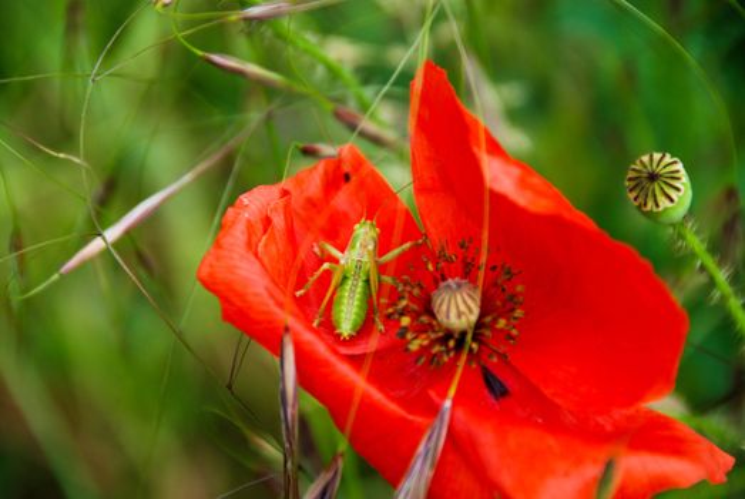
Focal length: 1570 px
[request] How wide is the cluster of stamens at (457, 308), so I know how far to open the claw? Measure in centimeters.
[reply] roughly 2cm
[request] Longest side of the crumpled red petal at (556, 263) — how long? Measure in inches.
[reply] roughly 2in
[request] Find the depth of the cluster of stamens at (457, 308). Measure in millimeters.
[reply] roughly 204mm
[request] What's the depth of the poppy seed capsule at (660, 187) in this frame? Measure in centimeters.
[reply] roughly 20cm
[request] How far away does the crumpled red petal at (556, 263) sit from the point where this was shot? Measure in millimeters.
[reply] roughly 211mm
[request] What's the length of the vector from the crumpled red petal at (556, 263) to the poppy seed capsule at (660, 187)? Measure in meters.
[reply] roughly 0.02m
